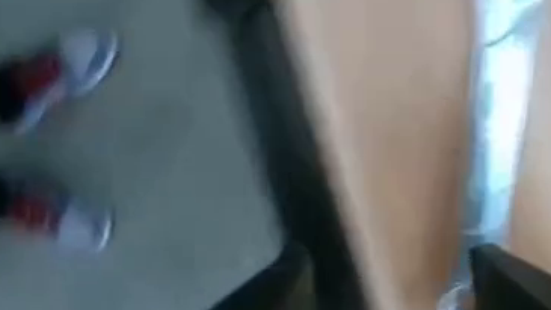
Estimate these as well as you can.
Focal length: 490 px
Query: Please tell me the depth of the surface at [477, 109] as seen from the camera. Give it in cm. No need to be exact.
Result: Approximately 12 centimeters.
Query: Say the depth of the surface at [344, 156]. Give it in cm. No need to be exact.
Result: 13 centimeters, roughly.
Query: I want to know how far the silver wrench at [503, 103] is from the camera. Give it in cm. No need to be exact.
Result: About 12 centimeters from the camera.
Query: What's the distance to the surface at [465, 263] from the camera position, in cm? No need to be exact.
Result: I'd estimate 13 centimeters.
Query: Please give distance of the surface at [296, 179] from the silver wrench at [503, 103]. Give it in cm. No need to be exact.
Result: 6 centimeters
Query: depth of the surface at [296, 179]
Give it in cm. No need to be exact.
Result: It's roughly 14 centimeters from the lens.
